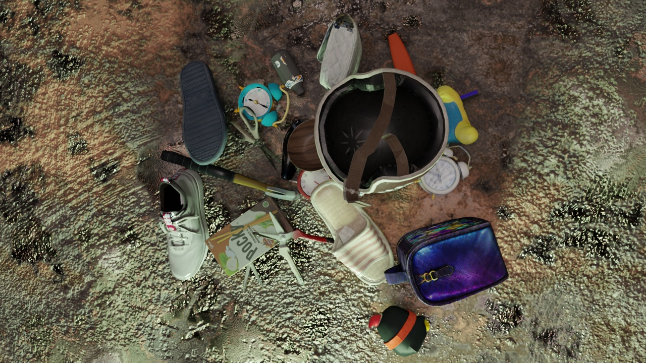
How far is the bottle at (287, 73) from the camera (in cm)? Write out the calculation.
Edges: (277, 52), (302, 95)
Real size parallel to the image plane: about 11.3 cm
Size in pixels = sqrt((302 - 277)^2 + (95 - 52)^2) = 50 px
Focal length: about 460 px
Depth = focal length * real size / size in pixels = 460 * 11.3 / 50 = 104.0 cm
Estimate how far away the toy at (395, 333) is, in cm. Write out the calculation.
Edges: (370, 317), (423, 341)
Real size parallel to the image plane: about 12.5 cm
Size in pixels = sqrt((423 - 370)^2 + (341 - 317)^2) = 58 px
Depth = focal length * real size / size in pixels = 460 * 12.5 / 58 = 99.1 cm
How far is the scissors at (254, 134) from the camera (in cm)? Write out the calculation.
Edges: (238, 108), (276, 170)
Real size parallel to the image plane: about 16.6 cm
Size in pixels = sqrt((276 - 238)^2 + (170 - 108)^2) = 73 px
Depth = focal length * real size / size in pixels = 460 * 16.6 / 73 = 104.6 cm
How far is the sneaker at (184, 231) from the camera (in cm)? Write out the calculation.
Edges: (177, 171), (190, 278)
Real size parallel to the image plane: about 24.7 cm
Size in pixels = sqrt((190 - 177)^2 + (278 - 171)^2) = 108 px
Depth = focal length * real size / size in pixels = 460 * 24.7 / 108 = 105.2 cm
